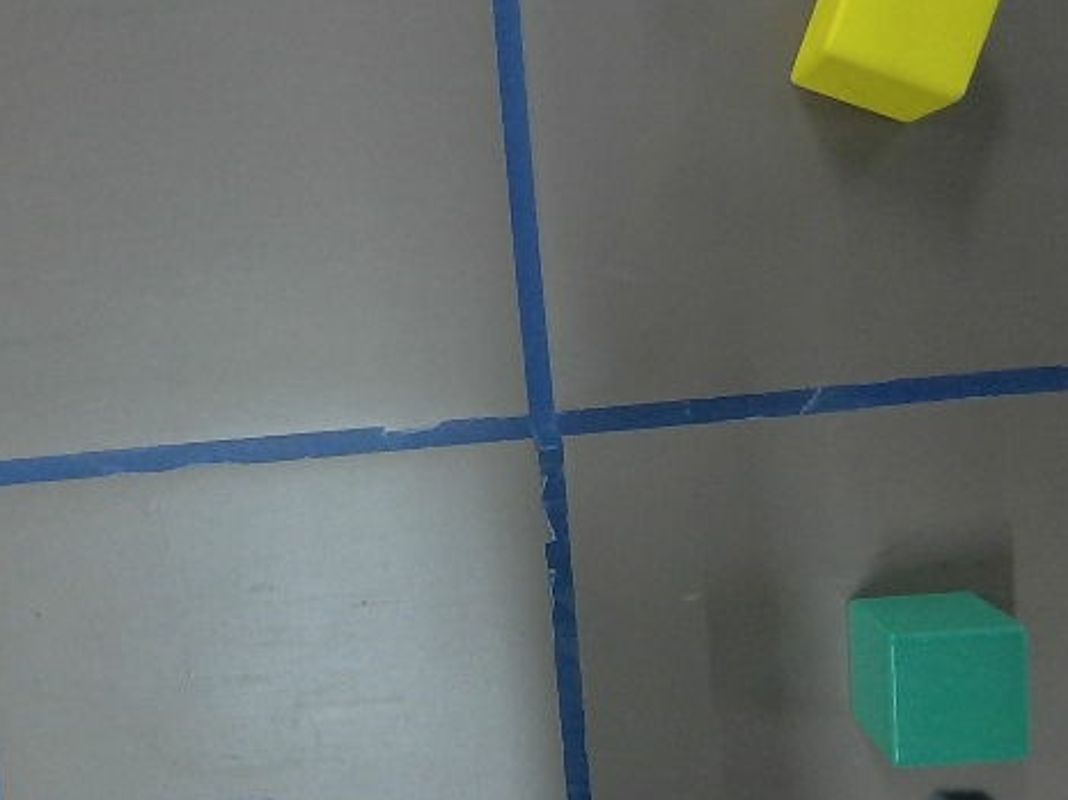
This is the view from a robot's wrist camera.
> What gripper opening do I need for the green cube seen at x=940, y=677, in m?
0.064 m
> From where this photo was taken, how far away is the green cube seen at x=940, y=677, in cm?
37.1 cm
